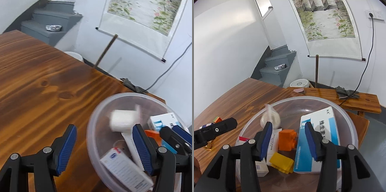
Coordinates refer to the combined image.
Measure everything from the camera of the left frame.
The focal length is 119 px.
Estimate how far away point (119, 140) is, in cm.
19.8
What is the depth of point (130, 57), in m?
1.111
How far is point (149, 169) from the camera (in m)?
0.065
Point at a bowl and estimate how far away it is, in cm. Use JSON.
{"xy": [93, 121], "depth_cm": 17.7}
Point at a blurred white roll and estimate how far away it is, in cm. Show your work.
Position in the image: (122, 120)
Edge pixels: (123, 109), (129, 133)
Size in pixels = sqrt((129 - 123)^2 + (133 - 109)^2) = 25 px
Real size ≈ 4.2 cm
Depth = focal length * real size / size in pixels = 119 * 4.2 / 25 = 20.0 cm
